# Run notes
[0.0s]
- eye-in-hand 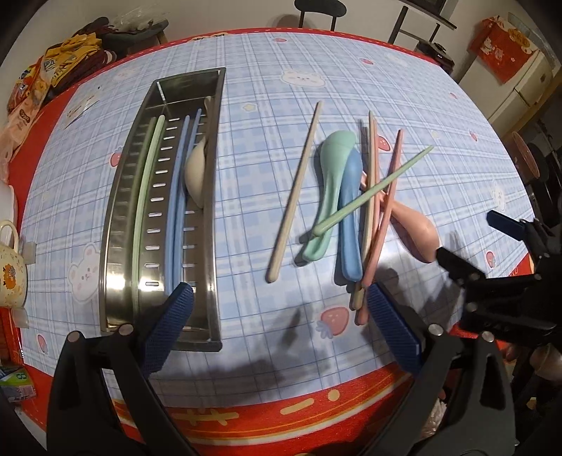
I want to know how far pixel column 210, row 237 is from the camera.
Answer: 13.6 cm.
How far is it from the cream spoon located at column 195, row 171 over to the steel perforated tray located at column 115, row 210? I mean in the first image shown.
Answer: 7.7 cm.
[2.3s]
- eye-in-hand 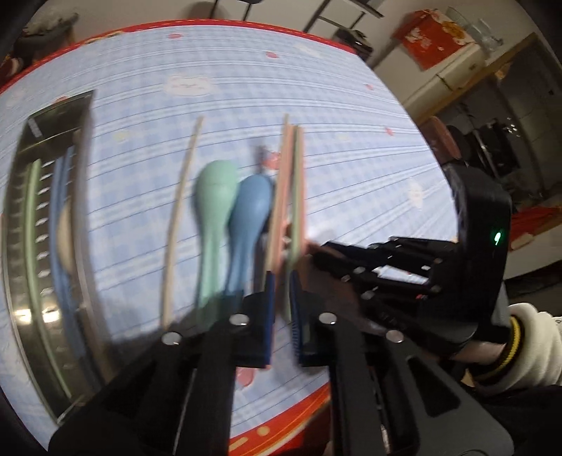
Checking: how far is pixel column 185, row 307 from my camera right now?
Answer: 14.8 cm.
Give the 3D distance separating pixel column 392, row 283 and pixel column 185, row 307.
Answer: 15.5 cm.
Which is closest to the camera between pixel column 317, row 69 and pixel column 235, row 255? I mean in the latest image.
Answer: Pixel column 235, row 255.
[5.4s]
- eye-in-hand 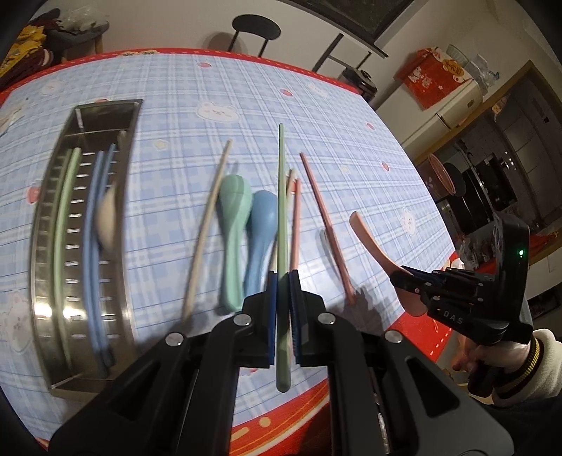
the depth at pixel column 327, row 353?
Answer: 6.6 cm.
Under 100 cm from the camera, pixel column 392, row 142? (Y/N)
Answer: Y.
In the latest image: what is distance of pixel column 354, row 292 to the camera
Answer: 24.9 cm.
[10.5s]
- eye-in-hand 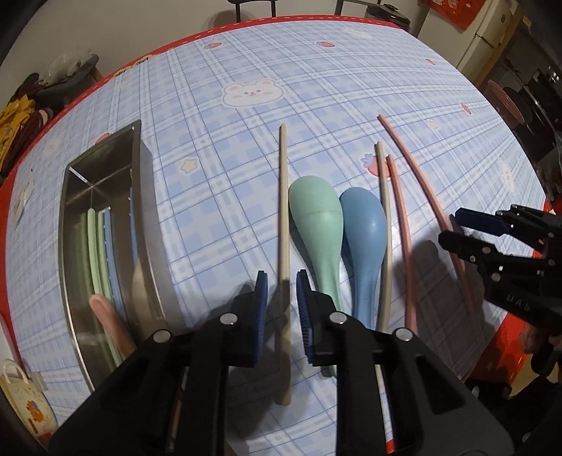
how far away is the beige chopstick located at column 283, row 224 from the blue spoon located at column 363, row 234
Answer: 5.7 cm.
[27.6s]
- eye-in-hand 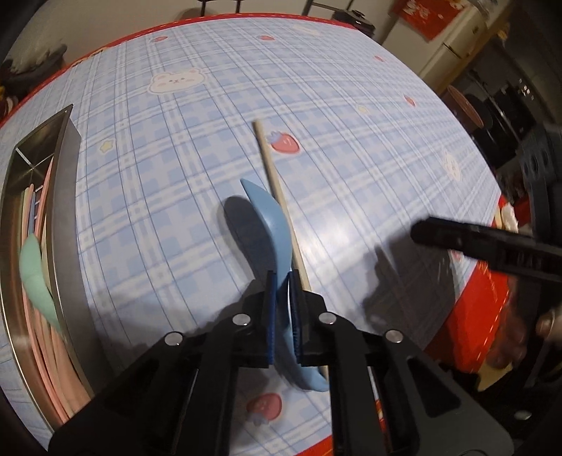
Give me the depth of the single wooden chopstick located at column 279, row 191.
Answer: 16.1 cm.
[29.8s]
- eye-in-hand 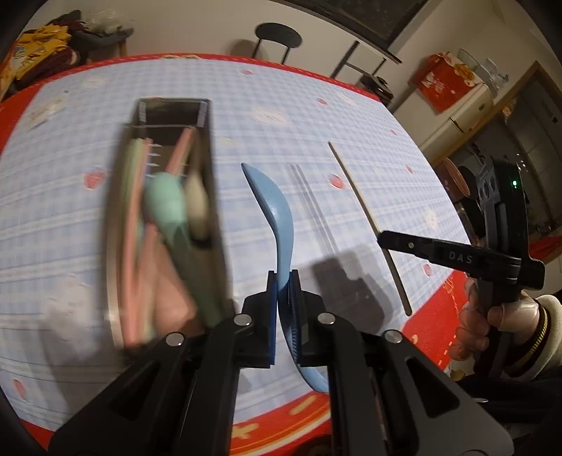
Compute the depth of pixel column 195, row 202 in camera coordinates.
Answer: 17.6 cm.
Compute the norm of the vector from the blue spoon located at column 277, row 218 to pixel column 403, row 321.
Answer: 25.9 cm.
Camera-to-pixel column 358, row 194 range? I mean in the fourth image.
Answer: 15.5 cm.
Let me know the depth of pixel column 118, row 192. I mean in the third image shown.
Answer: 13.6 cm.
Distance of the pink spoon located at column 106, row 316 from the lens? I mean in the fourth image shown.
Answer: 10.7 cm.
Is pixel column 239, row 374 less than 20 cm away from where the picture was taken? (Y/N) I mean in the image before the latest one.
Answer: Y.
